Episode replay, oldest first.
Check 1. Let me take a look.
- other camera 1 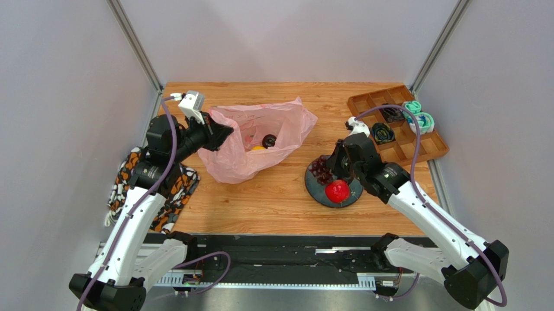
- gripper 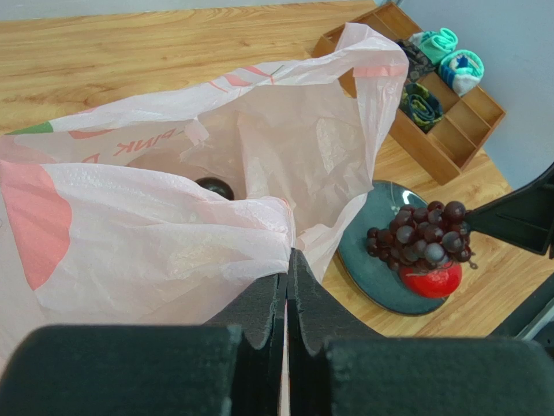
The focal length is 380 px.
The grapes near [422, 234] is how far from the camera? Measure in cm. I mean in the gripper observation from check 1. 41.1 cm.
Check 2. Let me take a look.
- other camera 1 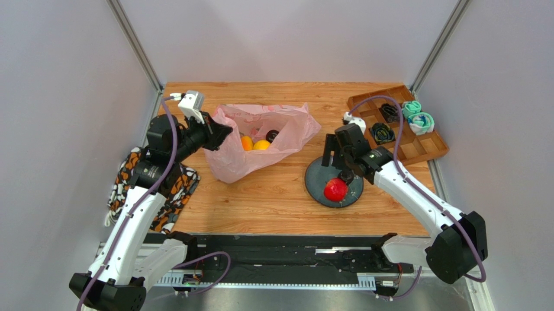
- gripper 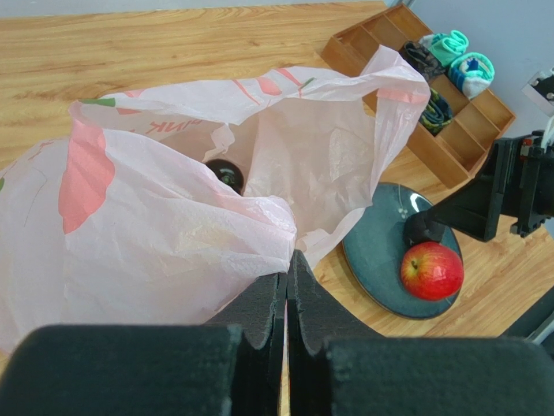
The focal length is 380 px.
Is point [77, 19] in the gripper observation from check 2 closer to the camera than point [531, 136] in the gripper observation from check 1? Yes.
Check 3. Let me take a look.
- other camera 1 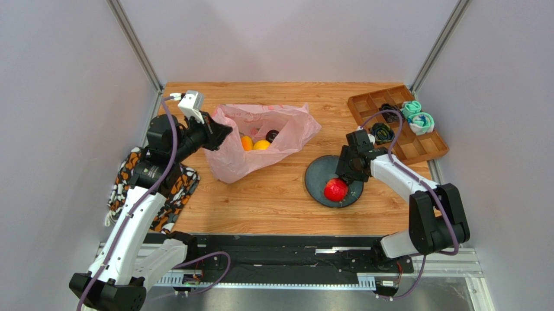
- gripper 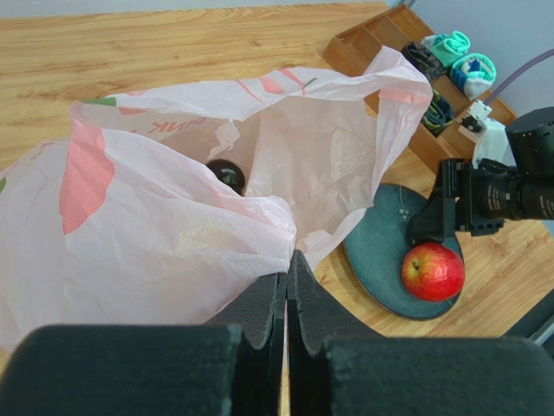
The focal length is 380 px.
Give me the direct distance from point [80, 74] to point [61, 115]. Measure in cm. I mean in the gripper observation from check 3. 7.3 cm.
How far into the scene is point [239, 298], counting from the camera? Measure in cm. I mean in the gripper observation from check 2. 9.5 cm.
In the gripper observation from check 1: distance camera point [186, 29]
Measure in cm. 62.2 cm.
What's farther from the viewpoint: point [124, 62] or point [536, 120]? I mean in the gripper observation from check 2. Point [536, 120].
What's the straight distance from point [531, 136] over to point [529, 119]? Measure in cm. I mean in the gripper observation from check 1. 3.4 cm.
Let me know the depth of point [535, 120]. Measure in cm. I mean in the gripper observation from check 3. 36.5 cm.
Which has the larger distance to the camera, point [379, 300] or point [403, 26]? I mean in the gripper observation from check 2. Point [403, 26].
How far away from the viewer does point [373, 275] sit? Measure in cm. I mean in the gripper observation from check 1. 52.4 cm.
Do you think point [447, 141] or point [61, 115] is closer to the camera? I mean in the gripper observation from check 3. Point [61, 115].
